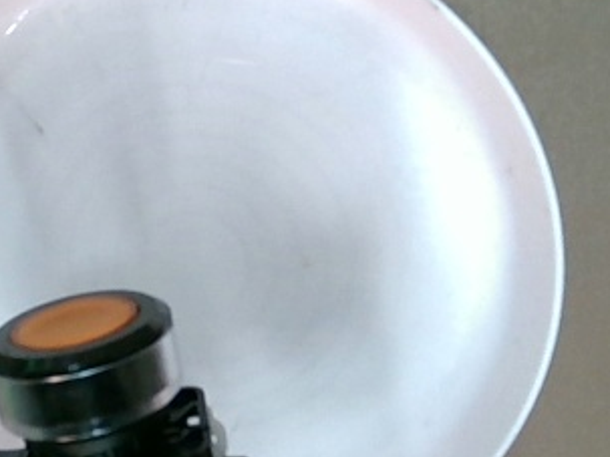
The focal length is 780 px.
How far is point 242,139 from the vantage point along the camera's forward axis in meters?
0.205

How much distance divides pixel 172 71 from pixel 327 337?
0.083 metres

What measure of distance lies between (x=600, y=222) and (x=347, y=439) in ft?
0.290

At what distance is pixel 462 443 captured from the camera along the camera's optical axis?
0.214 metres

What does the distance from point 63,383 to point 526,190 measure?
122mm

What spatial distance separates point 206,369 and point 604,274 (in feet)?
0.359

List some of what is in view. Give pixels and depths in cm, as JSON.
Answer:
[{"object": "pink plate", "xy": [335, 93], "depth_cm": 20.0}, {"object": "orange switch", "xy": [79, 365], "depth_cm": 13.4}]

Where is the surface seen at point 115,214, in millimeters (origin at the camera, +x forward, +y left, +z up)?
(211, 52, 4)

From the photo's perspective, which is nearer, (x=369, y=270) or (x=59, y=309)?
(x=59, y=309)

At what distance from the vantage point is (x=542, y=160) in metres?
0.196

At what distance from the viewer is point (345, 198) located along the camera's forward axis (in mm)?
208

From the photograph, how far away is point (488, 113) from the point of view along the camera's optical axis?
197 mm

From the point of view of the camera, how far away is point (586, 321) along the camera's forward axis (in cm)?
22.2

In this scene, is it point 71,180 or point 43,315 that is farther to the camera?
point 71,180

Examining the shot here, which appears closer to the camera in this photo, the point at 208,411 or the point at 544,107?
the point at 208,411

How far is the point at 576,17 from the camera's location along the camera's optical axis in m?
0.204

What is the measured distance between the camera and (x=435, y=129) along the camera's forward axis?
0.201 m

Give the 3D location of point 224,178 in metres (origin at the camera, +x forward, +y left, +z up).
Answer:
(0.208, 0.022, 0.013)
